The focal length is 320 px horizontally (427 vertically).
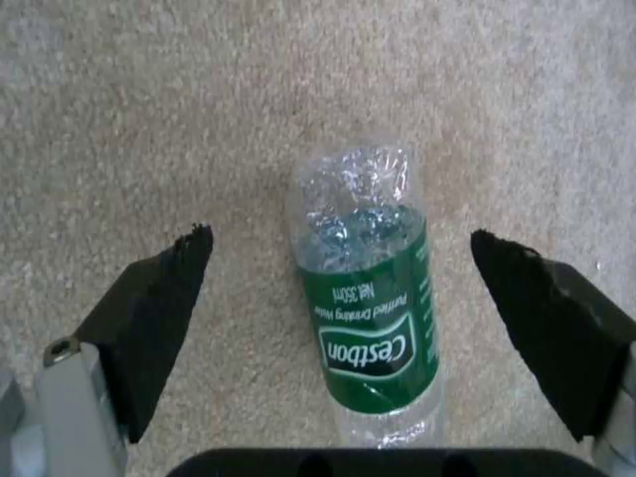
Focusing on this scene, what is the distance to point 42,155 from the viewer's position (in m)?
0.128

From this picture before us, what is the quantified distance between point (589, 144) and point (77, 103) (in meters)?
0.417

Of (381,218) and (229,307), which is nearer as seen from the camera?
(381,218)

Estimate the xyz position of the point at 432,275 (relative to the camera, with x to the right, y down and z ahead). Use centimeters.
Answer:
(8.3, 1.9, 23.5)

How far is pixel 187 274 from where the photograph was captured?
4.09 inches

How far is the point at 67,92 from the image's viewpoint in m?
0.130

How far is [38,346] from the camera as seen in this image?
0.439 ft

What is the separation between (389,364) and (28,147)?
161 millimetres

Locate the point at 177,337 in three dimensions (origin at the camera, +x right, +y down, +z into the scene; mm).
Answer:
(-43, 22, 97)

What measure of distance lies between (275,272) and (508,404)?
258 millimetres

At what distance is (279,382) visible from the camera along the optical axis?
18.7 centimetres

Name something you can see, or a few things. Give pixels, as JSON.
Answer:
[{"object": "clear plastic bottle", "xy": [368, 291]}]

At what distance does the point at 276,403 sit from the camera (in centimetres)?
18.7

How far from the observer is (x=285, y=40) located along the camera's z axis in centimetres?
16.9

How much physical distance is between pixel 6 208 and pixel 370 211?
5.60 inches

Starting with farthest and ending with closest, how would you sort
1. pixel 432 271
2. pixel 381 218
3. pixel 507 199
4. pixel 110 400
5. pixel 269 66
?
pixel 507 199
pixel 432 271
pixel 269 66
pixel 381 218
pixel 110 400

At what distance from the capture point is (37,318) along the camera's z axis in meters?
0.133

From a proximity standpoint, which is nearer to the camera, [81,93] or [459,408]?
[81,93]
